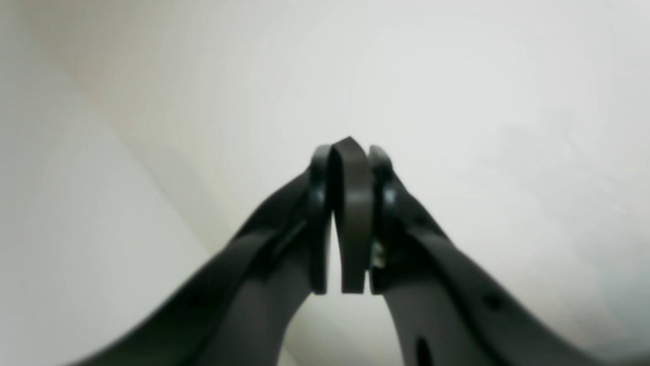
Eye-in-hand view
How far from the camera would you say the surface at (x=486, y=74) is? roughly 48.1 centimetres
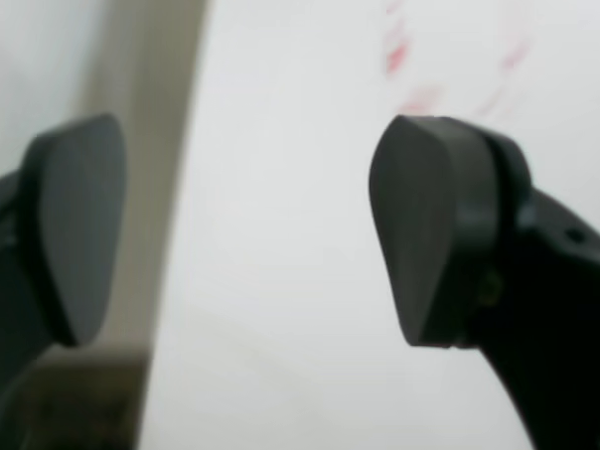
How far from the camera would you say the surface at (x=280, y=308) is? roughly 33.1 centimetres
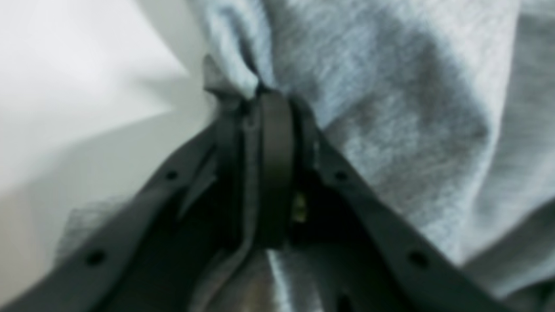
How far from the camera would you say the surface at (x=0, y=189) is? roughly 10.4 centimetres
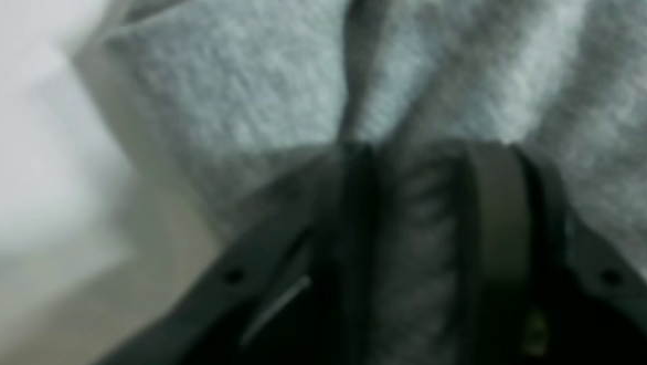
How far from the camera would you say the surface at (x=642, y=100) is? roughly 11.6 centimetres
